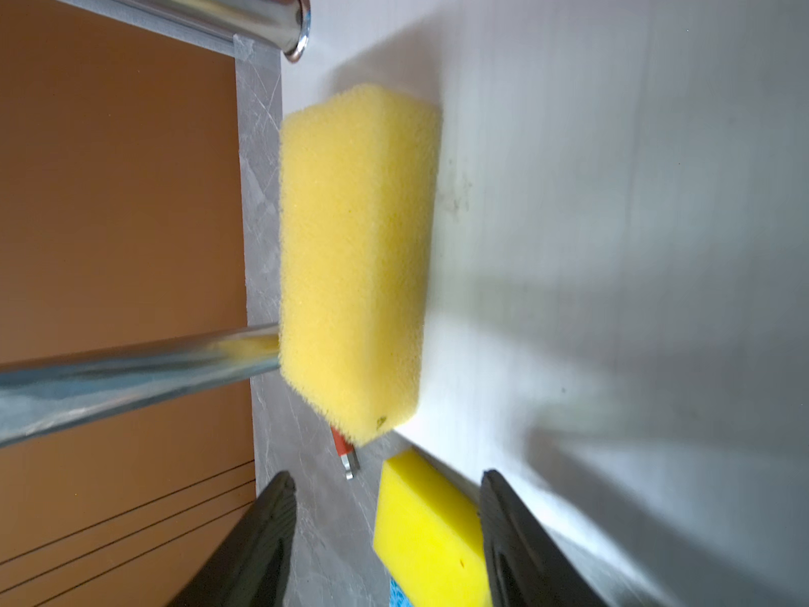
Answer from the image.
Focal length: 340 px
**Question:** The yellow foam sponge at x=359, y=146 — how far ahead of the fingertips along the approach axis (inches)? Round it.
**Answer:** 2 inches

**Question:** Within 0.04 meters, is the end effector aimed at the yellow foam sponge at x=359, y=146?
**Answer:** No

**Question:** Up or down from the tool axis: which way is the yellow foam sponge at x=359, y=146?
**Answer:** Up

